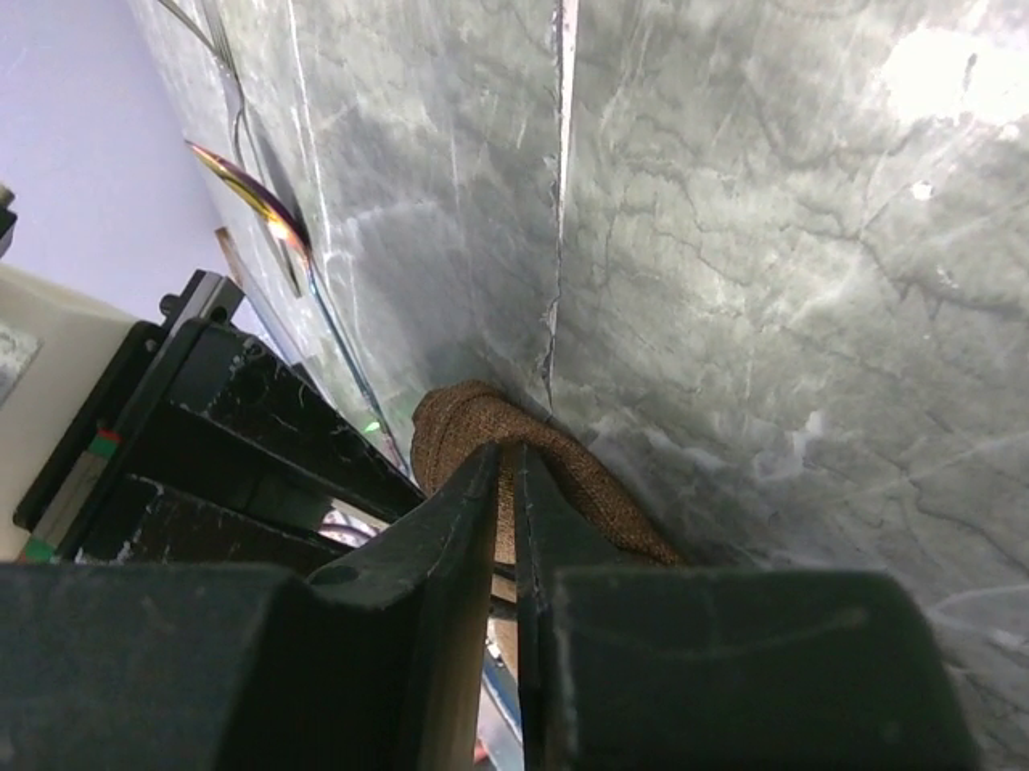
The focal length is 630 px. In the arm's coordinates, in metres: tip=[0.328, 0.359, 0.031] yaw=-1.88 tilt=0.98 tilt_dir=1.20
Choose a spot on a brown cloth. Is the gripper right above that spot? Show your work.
Brown cloth: pixel (462, 416)
Where the gripper would land: (505, 459)
Gap right in the image ≈ -0.022 m
Gap up in the image ≈ -0.007 m, ignoring height (the point only appears above the landing spot because of the viewpoint)
Image right, in the arm's axes = (cos(yaw), sin(yaw)) = (cos(-1.88), sin(-1.88)) = (-0.304, -0.953)
Image up, in the arm's axes = (-sin(yaw), cos(yaw)) = (0.953, -0.304)
Move = gap right * image right + gap up * image up = -0.022 * (-0.304, -0.953) + (-0.007) * (0.953, -0.304) = (0.000, 0.023) m
New position = tip + move = (0.328, 0.359) + (0.000, 0.023) = (0.328, 0.382) m
Distance to move = sqrt(0.000^2 + 0.023^2) = 0.023 m
Lined up (within 0.02 m)? 0.023 >= 0.02, so no
